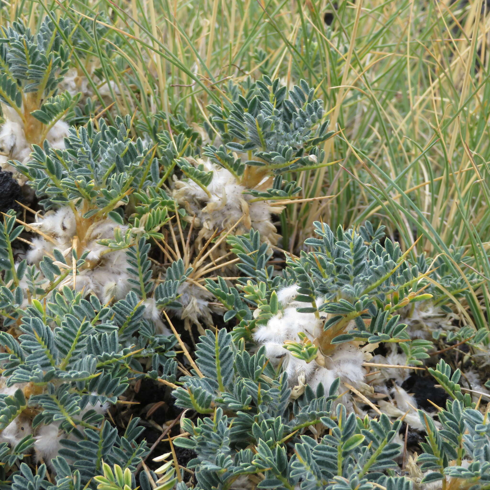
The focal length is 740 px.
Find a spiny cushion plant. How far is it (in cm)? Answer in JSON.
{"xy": [252, 157], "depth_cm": 44.1}
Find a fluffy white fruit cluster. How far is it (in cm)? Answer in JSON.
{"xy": [312, 330], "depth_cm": 38.6}
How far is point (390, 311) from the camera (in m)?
0.369
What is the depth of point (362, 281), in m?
0.359
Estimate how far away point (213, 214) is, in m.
0.455
